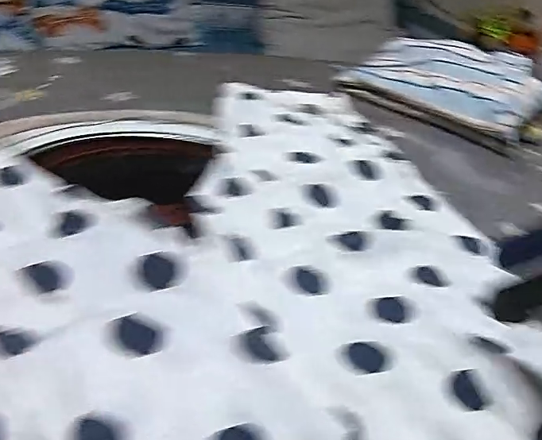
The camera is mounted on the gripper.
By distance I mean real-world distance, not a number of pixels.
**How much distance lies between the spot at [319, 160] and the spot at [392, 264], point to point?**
~12.6 cm

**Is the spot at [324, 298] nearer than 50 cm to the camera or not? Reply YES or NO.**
YES

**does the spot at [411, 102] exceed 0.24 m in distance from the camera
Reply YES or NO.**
YES

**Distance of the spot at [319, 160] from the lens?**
Roughly 42.3 cm.

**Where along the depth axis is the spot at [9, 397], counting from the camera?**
About 17.8 cm.

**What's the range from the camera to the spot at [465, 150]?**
Looks like 54.2 cm.

